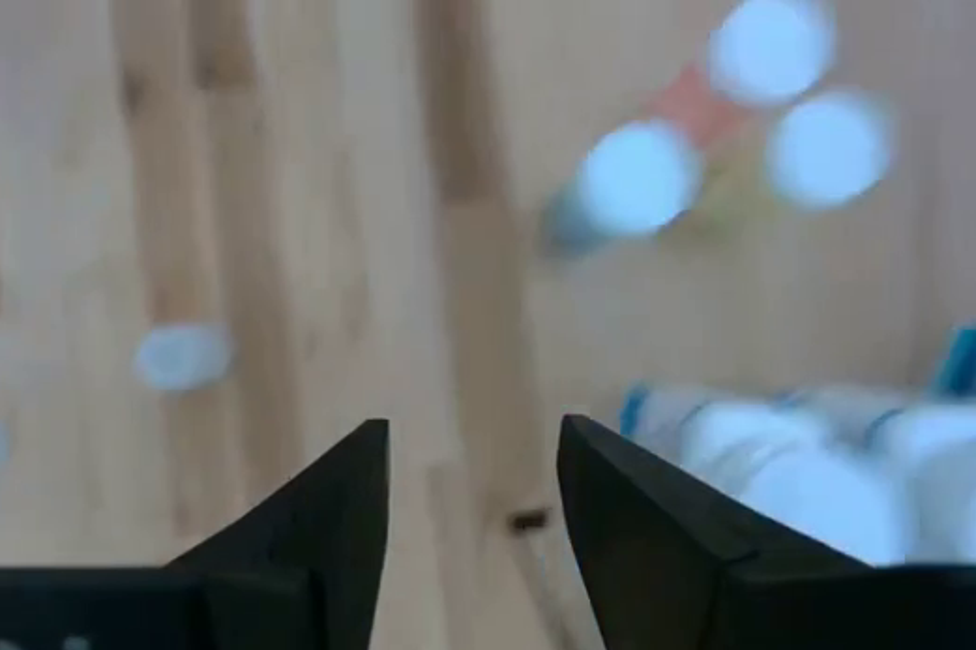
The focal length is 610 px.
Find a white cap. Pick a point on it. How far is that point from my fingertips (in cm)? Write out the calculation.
Where the fingertips would meet: pixel (474, 445), depth: about 10.9 cm
White cap: pixel (770, 57), depth: about 14.9 cm
Forward = object depth - fingertip depth = 14.9 - 10.9 = 4.0 cm
Right of the fingertips: about 7.7 cm
Down from the fingertips: about -8.9 cm
Total distance = sqrt(forward^2 + right^2 + down^2) = sqrt(4.0^2 + 7.7^2 + (-8.9)^2) = 12.4 cm
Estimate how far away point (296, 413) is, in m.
0.362
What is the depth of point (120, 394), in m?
0.362
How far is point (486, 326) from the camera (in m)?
0.360
